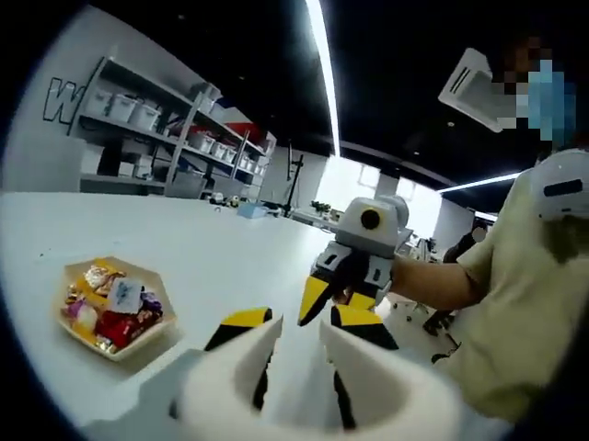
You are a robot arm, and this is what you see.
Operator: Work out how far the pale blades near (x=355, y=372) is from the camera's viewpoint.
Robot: 0.2 feet
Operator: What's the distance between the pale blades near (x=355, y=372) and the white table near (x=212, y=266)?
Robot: 1.5 feet
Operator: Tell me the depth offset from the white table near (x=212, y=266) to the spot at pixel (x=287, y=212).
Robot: 5.9 feet
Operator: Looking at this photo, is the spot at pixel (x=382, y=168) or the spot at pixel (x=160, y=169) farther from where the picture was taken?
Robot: The spot at pixel (x=382, y=168)
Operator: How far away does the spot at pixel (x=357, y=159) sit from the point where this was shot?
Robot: 17.4 feet
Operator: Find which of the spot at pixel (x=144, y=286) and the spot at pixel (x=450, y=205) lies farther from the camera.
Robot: The spot at pixel (x=450, y=205)
